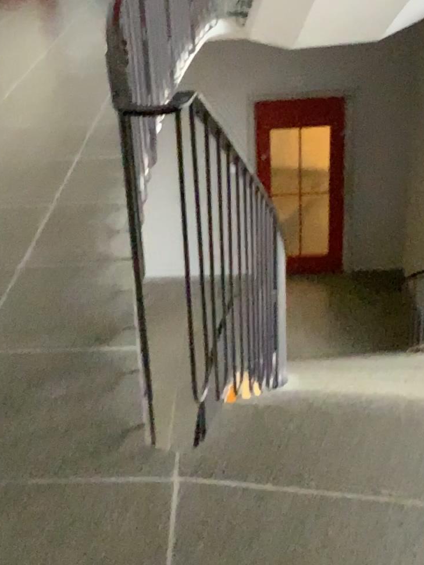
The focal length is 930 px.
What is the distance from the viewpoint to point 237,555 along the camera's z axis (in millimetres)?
2051

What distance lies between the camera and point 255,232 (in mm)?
3231

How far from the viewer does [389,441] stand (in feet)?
8.00

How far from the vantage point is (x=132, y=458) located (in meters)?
2.40

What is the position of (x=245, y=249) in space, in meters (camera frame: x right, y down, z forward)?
(0.12, -0.11, 3.20)

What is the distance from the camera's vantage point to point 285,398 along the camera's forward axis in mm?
2778

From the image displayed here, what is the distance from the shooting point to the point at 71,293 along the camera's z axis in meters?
3.33

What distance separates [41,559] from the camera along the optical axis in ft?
6.75

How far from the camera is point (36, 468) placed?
93.5 inches

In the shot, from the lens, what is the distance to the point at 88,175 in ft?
14.8
